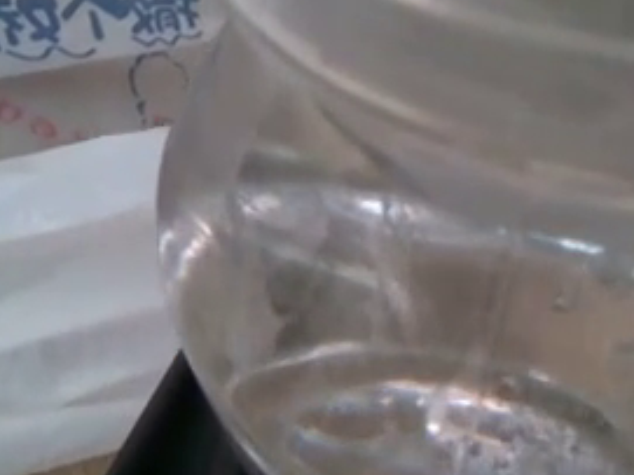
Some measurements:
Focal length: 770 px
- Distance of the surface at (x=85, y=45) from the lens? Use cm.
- The distance between the camera and the surface at (x=85, y=45) comes out to 32.8 cm.
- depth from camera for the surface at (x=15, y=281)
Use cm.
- Relative to the camera, the surface at (x=15, y=281) sits at a depth of 17.1 cm.
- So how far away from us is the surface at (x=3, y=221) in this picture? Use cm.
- From the viewpoint of this photo, the surface at (x=3, y=221) is 15.8 cm away.
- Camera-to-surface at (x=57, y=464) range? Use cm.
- From the viewpoint of this photo, the surface at (x=57, y=464) is 22.7 cm away.
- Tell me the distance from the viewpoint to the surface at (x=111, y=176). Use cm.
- The scene depth at the surface at (x=111, y=176) is 16.9 cm.
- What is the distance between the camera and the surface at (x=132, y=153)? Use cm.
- From where the picture was taken, the surface at (x=132, y=153) is about 17.4 cm away.
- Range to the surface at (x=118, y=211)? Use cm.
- In camera coordinates, the surface at (x=118, y=211) has a depth of 16.3 cm.
